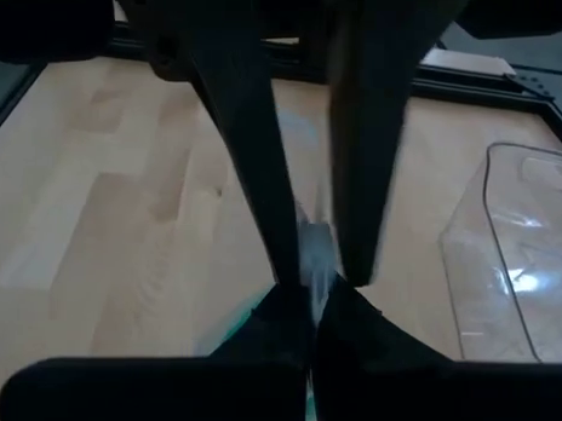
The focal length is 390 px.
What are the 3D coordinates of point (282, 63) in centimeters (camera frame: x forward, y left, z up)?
(57.2, -0.2, 21.3)

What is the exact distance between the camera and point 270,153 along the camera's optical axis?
87mm

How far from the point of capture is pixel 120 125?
0.447 meters

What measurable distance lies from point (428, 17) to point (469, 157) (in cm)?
48.6

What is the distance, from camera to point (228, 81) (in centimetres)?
8.4

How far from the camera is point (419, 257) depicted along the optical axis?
0.390 meters

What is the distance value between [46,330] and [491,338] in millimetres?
355

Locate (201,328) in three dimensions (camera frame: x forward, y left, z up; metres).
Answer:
(0.300, 0.061, -0.091)

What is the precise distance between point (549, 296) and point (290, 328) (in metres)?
0.410

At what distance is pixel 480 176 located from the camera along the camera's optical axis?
1.636 ft

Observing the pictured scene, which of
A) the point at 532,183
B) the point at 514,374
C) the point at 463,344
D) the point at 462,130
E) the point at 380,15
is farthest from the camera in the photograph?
the point at 462,130

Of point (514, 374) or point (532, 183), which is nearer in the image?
point (514, 374)

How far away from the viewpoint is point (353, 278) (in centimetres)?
9.0

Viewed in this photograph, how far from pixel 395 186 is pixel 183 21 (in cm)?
40.4

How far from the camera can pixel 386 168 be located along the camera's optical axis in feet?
0.290

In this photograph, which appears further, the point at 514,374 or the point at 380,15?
the point at 380,15

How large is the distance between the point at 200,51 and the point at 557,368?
79 millimetres

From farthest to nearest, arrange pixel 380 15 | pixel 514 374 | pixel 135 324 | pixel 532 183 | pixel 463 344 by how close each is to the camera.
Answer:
pixel 532 183
pixel 463 344
pixel 135 324
pixel 380 15
pixel 514 374

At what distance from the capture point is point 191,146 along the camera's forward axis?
441mm

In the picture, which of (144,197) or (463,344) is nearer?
(463,344)

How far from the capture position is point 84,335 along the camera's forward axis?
0.917 feet

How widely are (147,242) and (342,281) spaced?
286 millimetres

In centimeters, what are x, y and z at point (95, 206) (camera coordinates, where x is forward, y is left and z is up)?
(36.1, 17.5, 0.4)
